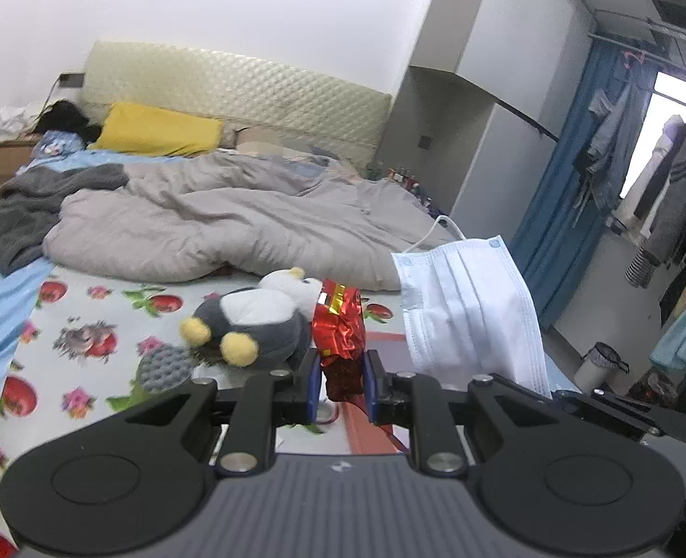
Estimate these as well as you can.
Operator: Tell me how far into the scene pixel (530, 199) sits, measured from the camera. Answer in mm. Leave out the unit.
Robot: 2361
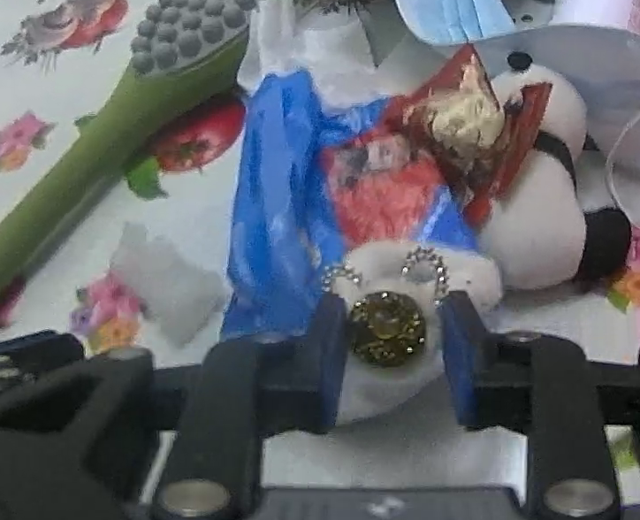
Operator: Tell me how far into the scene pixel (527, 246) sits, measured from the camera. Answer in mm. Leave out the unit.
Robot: 260
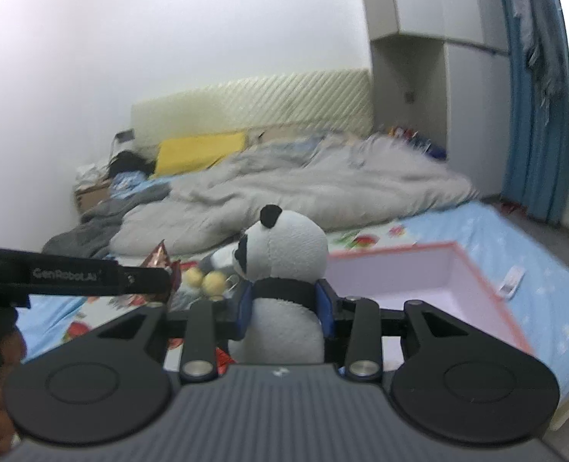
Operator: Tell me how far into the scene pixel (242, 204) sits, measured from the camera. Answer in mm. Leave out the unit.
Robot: 840
